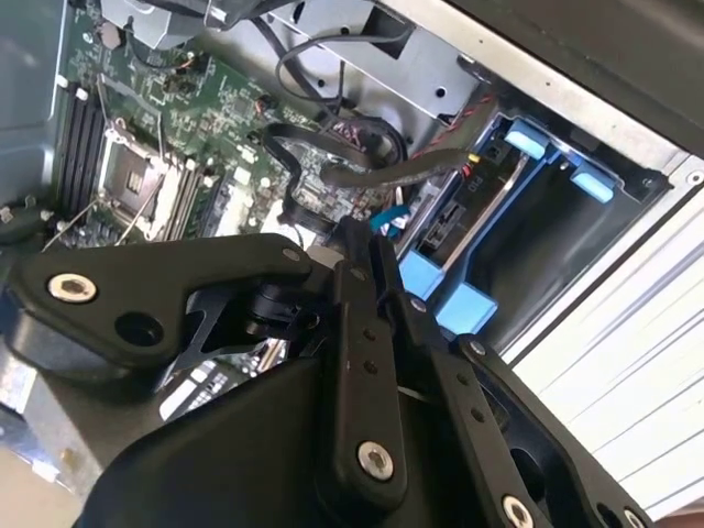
which of the spot at (542, 419) and the spot at (118, 282) does the camera see from farther away
The spot at (542, 419)
Could you tell me how far apart the spot at (365, 409) and the spot at (246, 149) really are, in cm?
32.8 centimetres
From the camera, how far is the spot at (615, 165), in cm?
16.9 centimetres
Which is nearer in depth, the spot at (397, 278) or the spot at (246, 149)?
The spot at (397, 278)
Is the camera more than 4 centimetres away from the spot at (365, 409)? True or false?
True
Where along the depth axis is the spot at (304, 94), counting from the camera, in cm?
34.2 centimetres
